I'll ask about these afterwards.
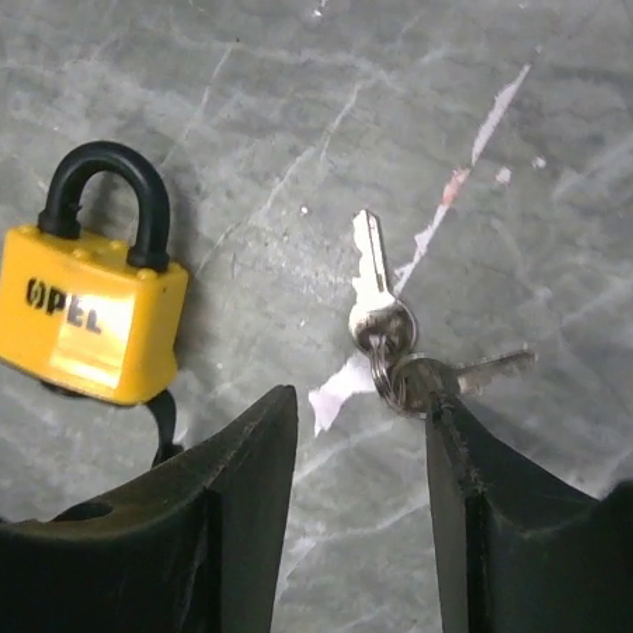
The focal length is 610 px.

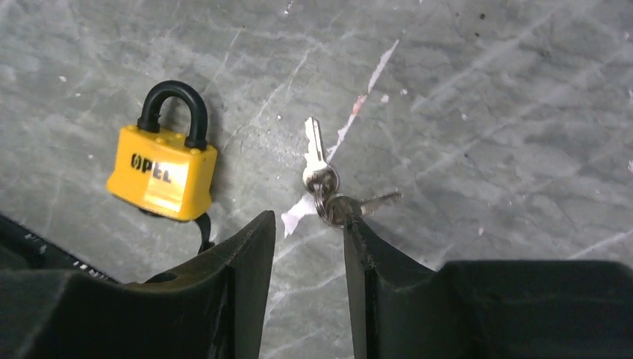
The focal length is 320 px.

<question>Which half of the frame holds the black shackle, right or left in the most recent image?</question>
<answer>left</answer>
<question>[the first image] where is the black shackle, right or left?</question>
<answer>left</answer>
